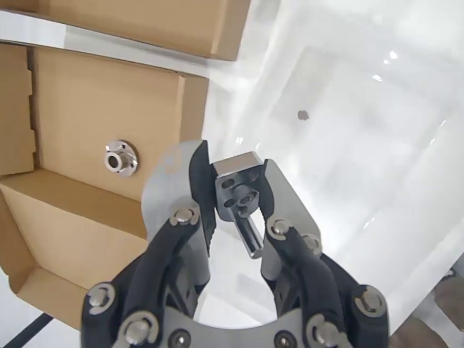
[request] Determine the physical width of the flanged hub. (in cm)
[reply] 4.9
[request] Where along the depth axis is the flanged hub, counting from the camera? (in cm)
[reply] 35.4
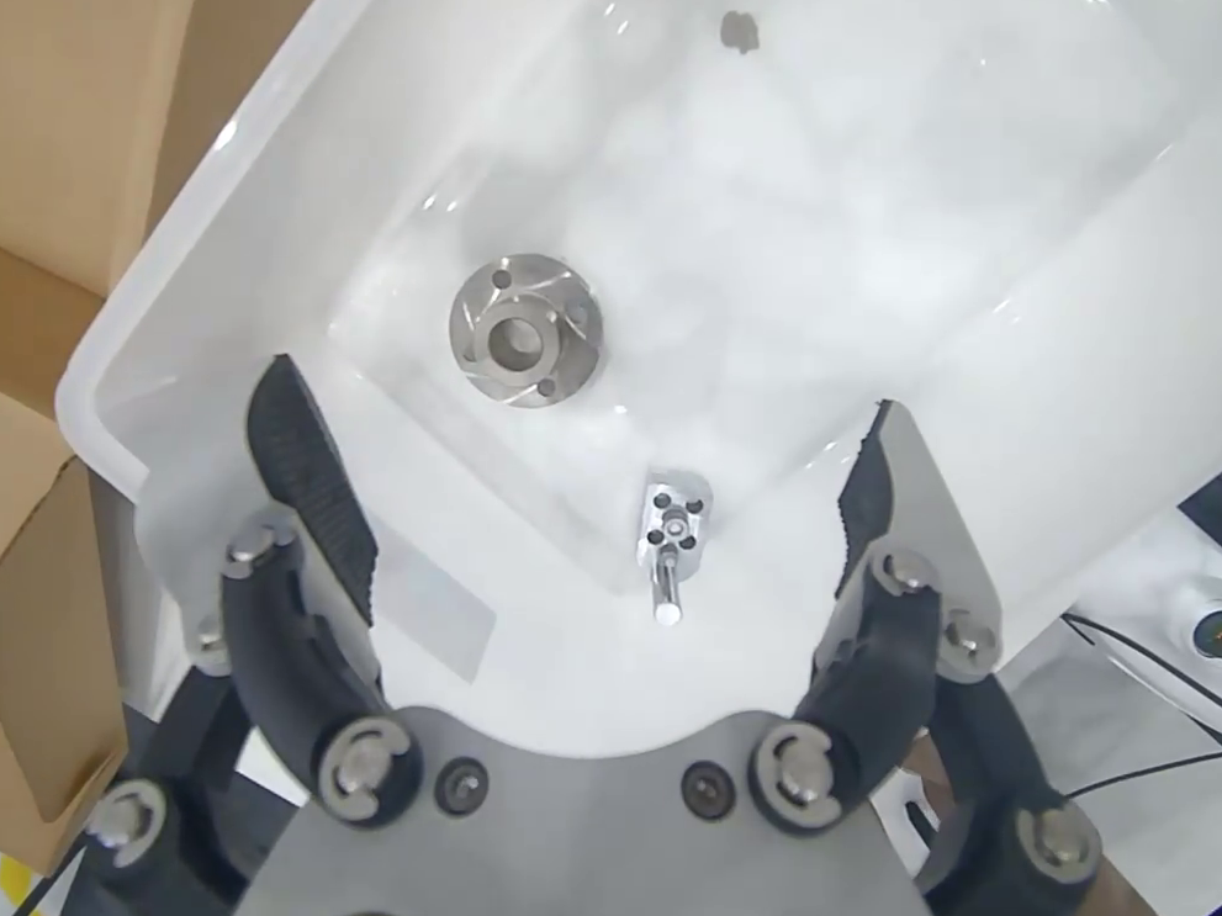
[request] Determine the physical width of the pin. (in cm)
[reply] 2.6
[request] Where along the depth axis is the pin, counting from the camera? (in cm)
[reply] 23.2
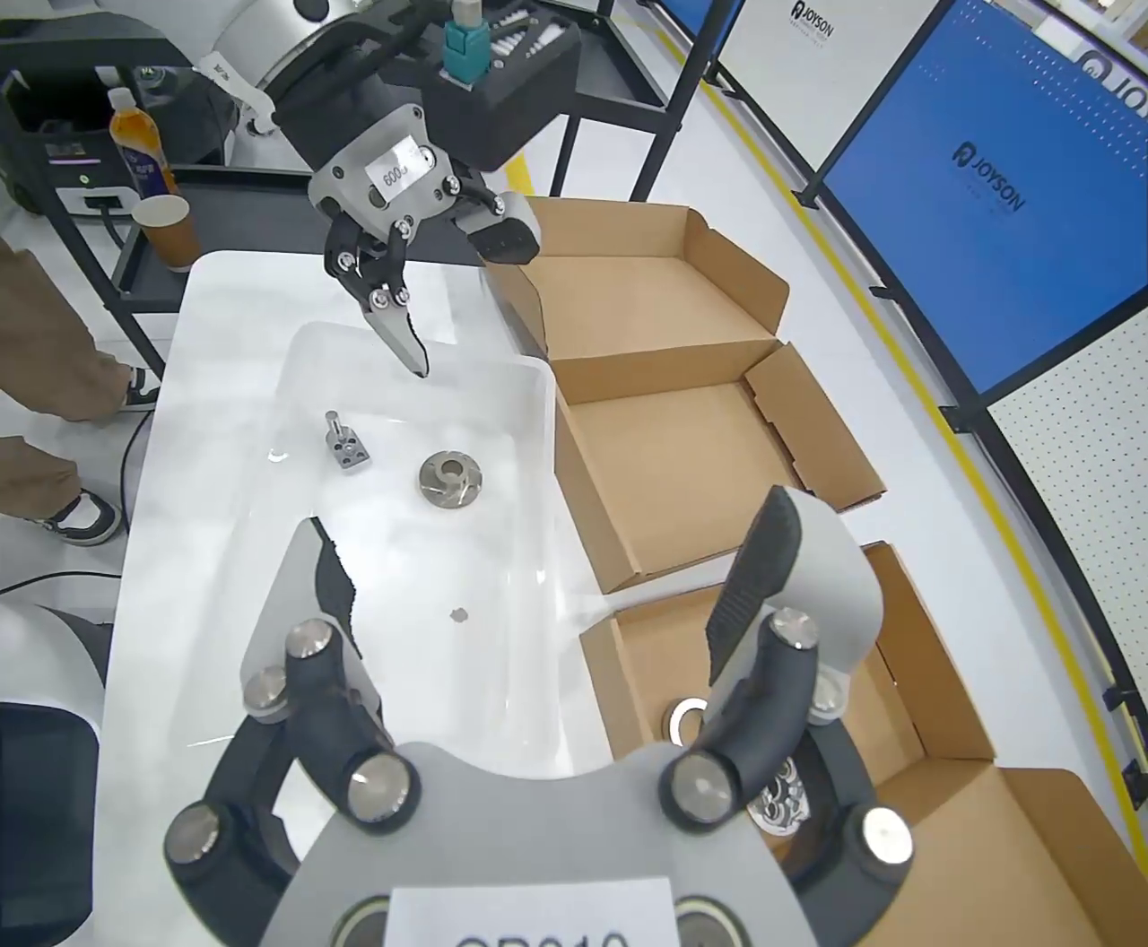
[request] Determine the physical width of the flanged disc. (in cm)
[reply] 5.3
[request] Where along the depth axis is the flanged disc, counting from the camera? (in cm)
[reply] 37.3
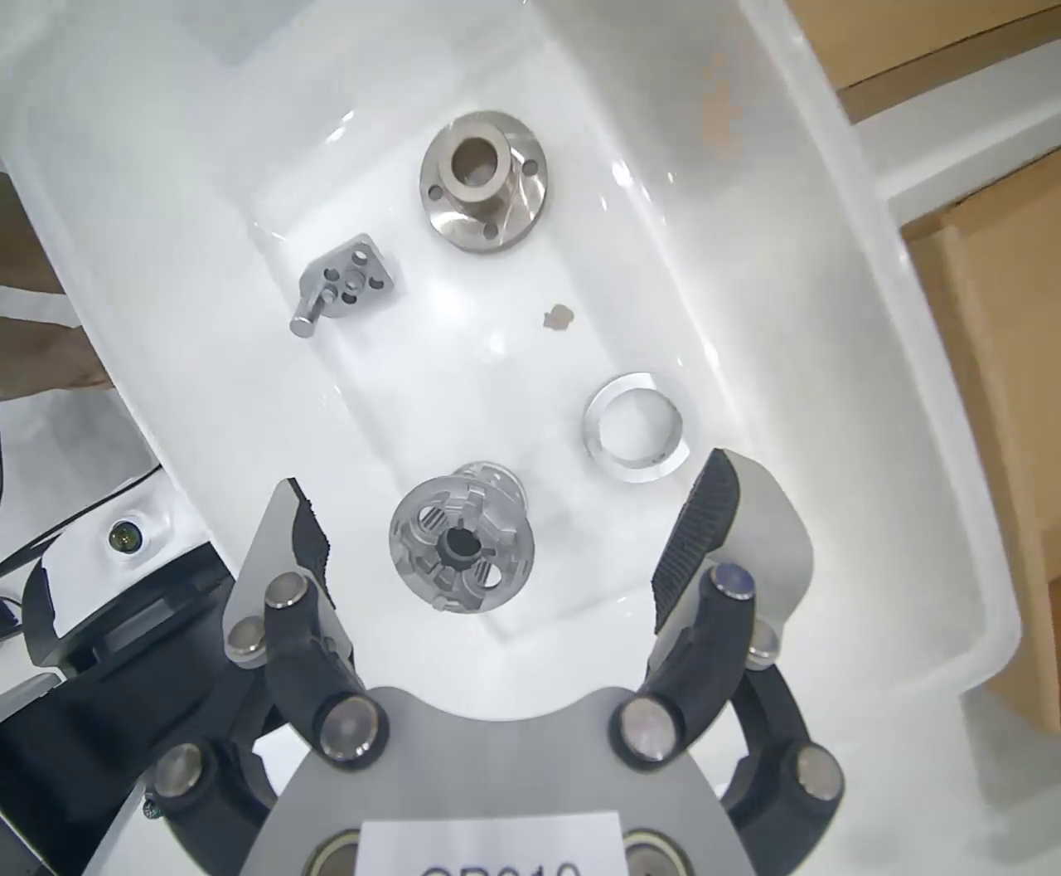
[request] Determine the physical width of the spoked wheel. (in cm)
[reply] 5.7
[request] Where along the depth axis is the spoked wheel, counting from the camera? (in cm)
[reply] 15.9
